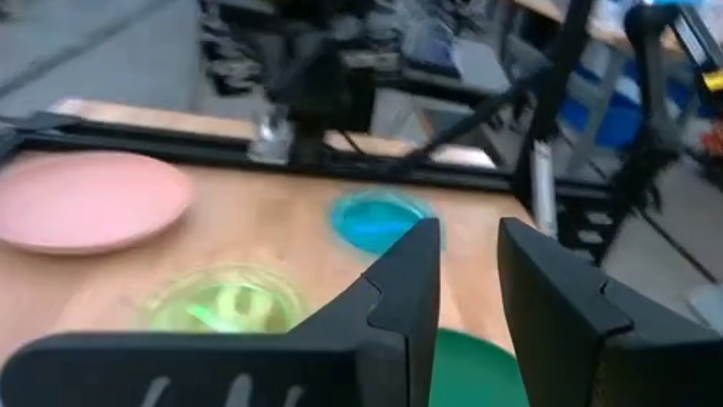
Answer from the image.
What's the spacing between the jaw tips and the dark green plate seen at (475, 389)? ~37.1 centimeters
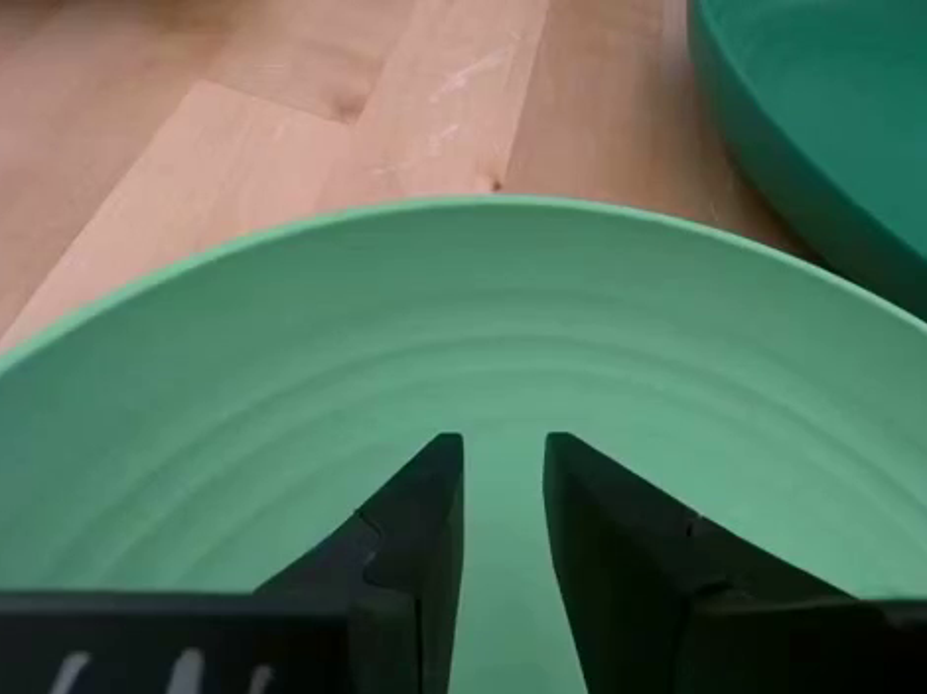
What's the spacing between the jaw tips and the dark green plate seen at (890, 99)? ~26.2 centimeters
